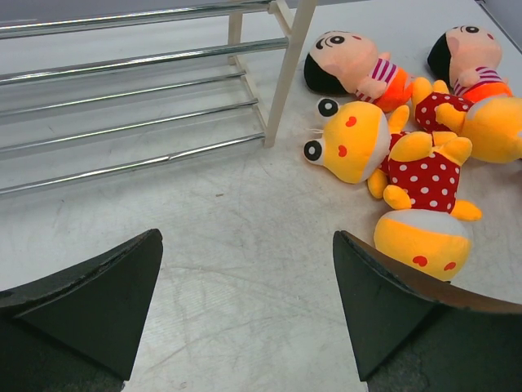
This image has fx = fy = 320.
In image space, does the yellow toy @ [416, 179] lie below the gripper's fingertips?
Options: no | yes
no
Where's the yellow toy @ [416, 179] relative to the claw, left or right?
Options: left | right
right
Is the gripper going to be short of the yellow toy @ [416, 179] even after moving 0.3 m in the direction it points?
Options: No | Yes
No
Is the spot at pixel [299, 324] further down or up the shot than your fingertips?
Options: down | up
down
